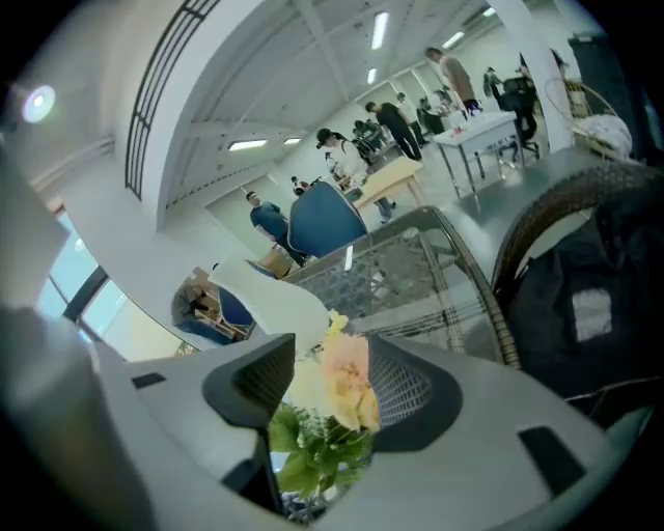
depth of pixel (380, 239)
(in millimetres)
Maybe 367 millimetres.

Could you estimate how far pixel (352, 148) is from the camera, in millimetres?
Roughly 1656 millimetres from the viewpoint.

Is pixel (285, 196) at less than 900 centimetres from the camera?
Yes

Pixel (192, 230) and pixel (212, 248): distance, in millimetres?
approx 579 millimetres

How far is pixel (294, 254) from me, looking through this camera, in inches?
112.9 inches.

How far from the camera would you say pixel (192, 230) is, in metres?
2.649 metres or so.

